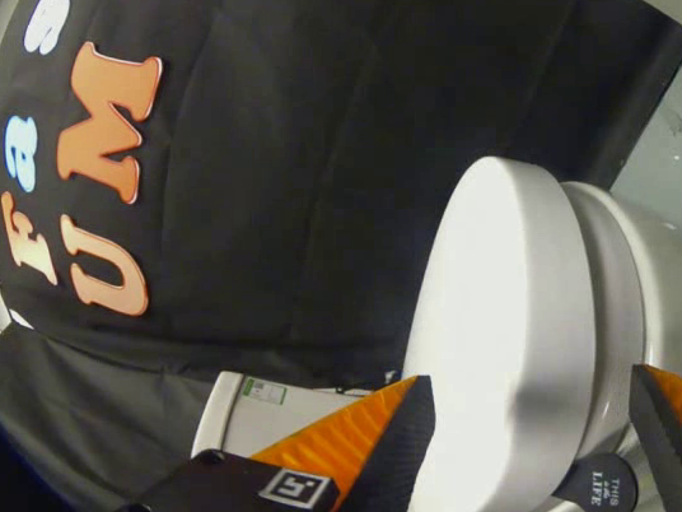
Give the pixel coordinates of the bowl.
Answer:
(676, 288)

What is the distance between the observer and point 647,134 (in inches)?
31.14

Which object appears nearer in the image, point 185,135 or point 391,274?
point 185,135

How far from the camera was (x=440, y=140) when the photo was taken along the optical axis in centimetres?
101.3

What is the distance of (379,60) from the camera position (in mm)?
903

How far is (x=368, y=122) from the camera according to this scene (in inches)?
39.13

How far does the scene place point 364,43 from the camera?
88.1 cm

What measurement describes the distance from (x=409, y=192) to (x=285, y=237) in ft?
1.260

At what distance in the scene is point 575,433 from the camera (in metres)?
0.169

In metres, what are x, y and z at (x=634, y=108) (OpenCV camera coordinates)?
(0.804, -0.487, 0.871)

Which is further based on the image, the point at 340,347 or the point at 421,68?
the point at 340,347

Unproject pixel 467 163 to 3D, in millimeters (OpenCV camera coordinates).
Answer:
(337, -287, 1046)

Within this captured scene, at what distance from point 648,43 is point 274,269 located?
1376mm

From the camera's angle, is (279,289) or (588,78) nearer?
(588,78)

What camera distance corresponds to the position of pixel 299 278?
125.9 cm

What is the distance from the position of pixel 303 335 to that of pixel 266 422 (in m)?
0.787

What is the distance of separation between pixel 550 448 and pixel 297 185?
999 mm

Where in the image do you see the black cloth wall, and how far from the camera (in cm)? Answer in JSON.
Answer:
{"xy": [365, 149], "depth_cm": 103.3}

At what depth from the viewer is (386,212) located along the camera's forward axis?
3.710 ft

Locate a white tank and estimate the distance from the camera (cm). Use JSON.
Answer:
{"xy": [262, 409], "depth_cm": 64.0}
